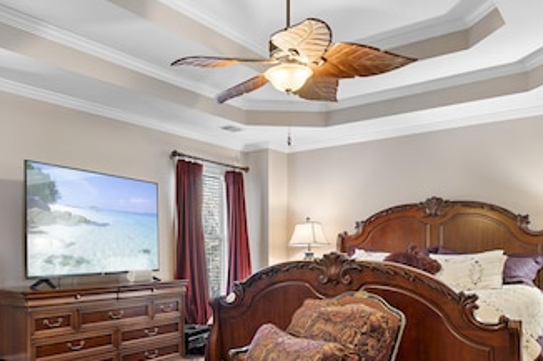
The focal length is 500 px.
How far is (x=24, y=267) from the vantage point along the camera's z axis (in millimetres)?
3856

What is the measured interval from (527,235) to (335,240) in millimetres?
2073

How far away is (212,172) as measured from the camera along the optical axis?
6128 mm

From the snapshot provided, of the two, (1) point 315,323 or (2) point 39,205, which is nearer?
(1) point 315,323

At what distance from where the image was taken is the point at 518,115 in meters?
5.41

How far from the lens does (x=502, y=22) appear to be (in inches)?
157

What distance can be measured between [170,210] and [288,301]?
7.34 feet

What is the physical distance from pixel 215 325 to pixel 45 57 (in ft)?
7.82

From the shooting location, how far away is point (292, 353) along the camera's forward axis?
2612mm

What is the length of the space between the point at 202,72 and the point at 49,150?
153cm

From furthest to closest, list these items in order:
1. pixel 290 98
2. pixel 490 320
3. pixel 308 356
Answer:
pixel 290 98 → pixel 490 320 → pixel 308 356

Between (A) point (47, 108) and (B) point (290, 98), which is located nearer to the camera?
(A) point (47, 108)

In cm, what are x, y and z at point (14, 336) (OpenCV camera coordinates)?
(-194, 117, 349)

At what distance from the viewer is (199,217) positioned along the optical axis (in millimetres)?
5588

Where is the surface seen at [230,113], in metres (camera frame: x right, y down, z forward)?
(-0.46, -0.69, 5.52)

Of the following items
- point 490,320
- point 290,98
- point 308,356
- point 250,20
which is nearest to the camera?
point 308,356

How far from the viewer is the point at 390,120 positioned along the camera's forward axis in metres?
5.76

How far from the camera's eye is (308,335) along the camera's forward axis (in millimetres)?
2857

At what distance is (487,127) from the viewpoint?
5.56 meters

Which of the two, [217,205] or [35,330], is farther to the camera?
[217,205]

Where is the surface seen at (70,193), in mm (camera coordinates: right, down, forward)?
(-1679, 114, 4078)

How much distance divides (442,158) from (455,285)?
5.42ft

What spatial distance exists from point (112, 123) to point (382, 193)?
3.13 metres
